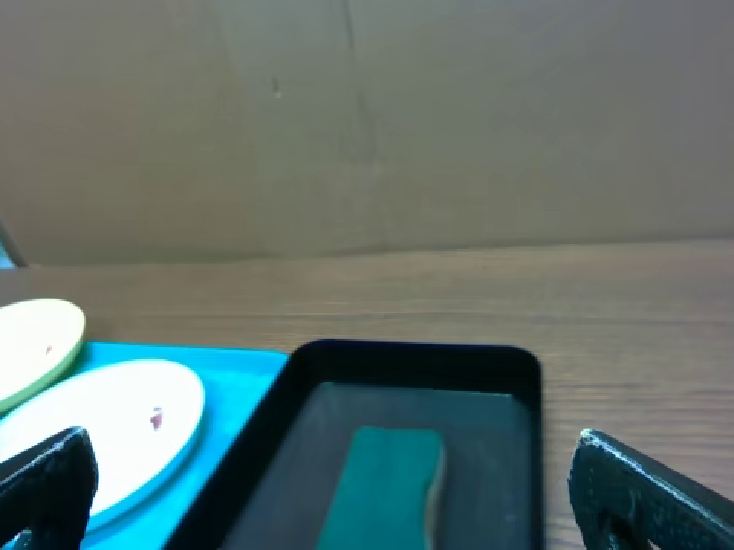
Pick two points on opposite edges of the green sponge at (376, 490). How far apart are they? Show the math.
Actual size ≈ 5.6 cm
Edges: (338, 485), (438, 499)
Size in the image = √((438 - 338)² + (499 - 485)²) = 101 px
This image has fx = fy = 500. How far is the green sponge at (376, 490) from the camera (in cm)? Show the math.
Depth = focal length · actual size / size in the image = 500 · 5.6 / 101 = 27.7 cm
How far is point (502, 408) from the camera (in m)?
0.353
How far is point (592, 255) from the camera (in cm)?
53.8
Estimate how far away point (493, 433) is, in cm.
33.5
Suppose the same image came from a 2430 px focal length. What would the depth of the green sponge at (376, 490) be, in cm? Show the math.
Depth = focal length · actual size / size in the image = 2430 · 5.6 / 101 = 134.7 cm
